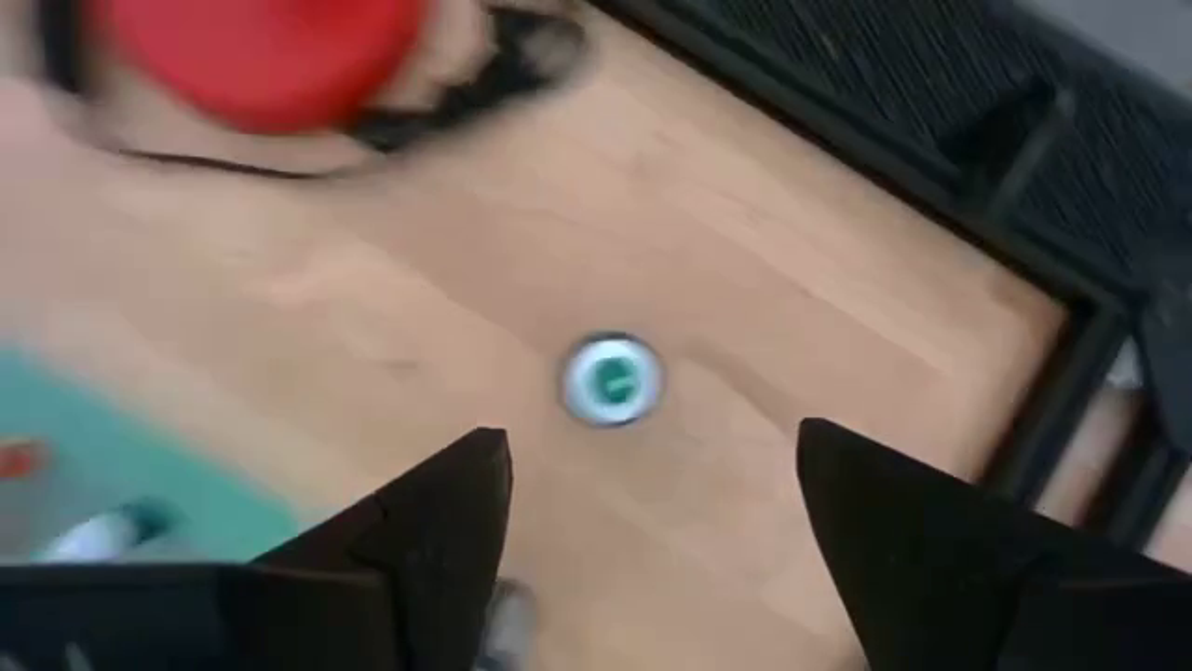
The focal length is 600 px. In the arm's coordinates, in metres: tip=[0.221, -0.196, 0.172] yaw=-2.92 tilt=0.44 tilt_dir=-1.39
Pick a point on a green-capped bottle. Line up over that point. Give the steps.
Green-capped bottle: at (609, 379)
Spot straight below the gripper: (614, 406)
Gap right in the image ≈ -0.002 m
Gap up in the image ≈ 0.013 m
Image right, in the arm's axes = (cos(yaw), sin(yaw)) = (cos(-2.92), sin(-2.92)) = (-0.976, -0.220)
Image up, in the arm's axes = (-sin(yaw), cos(yaw)) = (0.220, -0.976)
Move = gap right · image right + gap up · image up = -0.002 · (-0.976, -0.220) + 0.013 · (0.220, -0.976) = (0.005, -0.012) m
Goal = tip + move = (0.221, -0.196) + (0.005, -0.012) = (0.226, -0.208) m
Length of the move = √(0.005² + (-0.012)²) = 0.013 m
Lined up before moving (within 0.02 m)? 0.013 < 0.02, so yes
